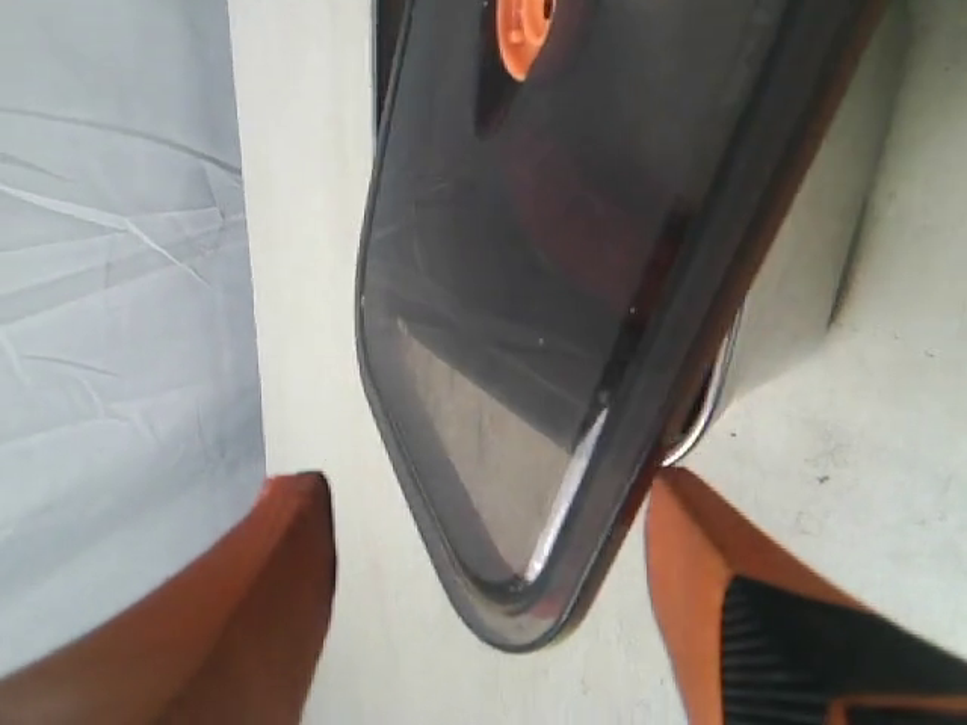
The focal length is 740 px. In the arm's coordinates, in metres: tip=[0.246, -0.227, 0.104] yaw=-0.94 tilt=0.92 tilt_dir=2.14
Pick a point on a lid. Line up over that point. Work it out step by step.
Lid: pixel (656, 151)
Spot straight below the gripper: (586, 485)
Gap right in the image ≈ 0.002 m
Gap up in the image ≈ 0.058 m
Image right, in the arm's axes = (cos(yaw), sin(yaw)) = (cos(-0.94), sin(-0.94)) = (0.590, -0.808)
Image up, in the arm's axes = (-sin(yaw), cos(yaw)) = (0.808, 0.590)
Move = gap right × image right + gap up × image up = 0.002 × (0.590, -0.808) + 0.058 × (0.808, 0.590) = (0.048, 0.033) m
Target = tip + move = (0.246, -0.227) + (0.048, 0.033) = (0.294, -0.194) m
Distance to move = √(0.048² + 0.033²) = 0.058 m
Lined up before moving (within 0.02 m)? 0.058 ≥ 0.02, so no
